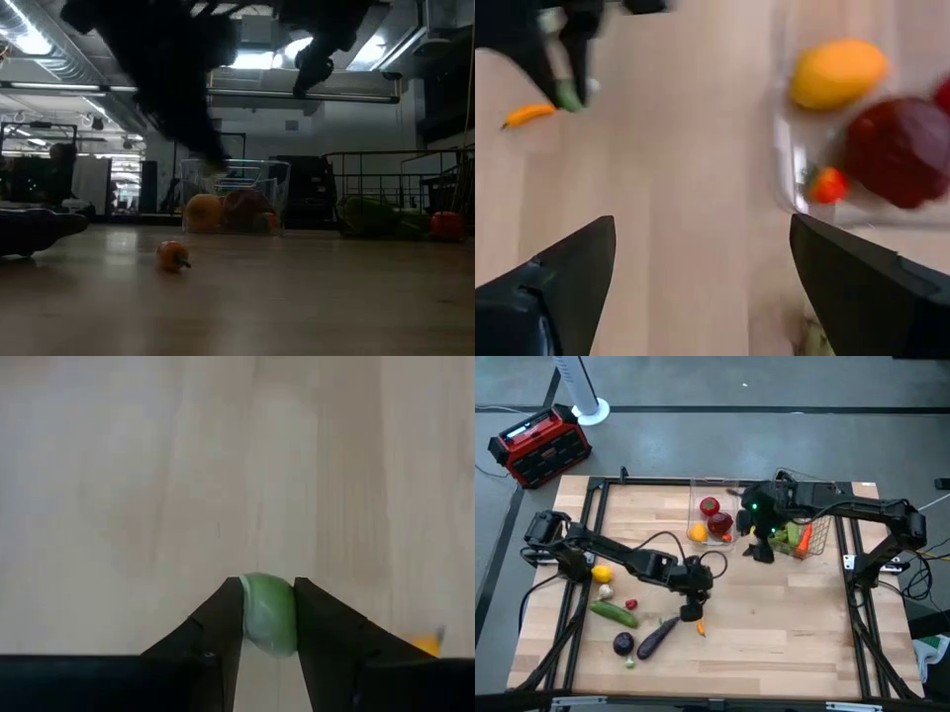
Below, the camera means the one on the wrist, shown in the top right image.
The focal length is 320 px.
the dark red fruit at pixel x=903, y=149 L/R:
Right
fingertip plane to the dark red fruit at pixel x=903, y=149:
11.7 centimeters
